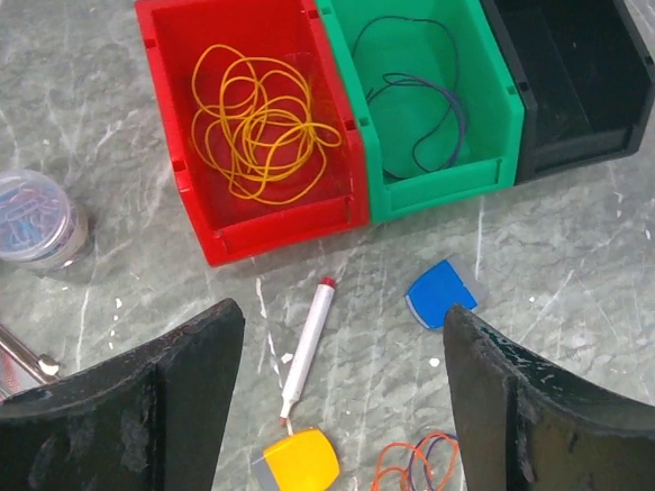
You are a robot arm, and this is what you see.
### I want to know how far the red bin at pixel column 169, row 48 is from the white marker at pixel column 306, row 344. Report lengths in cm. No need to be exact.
23

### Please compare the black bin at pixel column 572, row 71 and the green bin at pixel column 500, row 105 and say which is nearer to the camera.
green bin

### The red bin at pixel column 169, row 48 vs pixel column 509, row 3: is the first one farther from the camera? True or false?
False

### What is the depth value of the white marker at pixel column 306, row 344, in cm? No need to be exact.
36

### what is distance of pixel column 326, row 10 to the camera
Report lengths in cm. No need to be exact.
34

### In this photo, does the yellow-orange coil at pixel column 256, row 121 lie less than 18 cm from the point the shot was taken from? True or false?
False

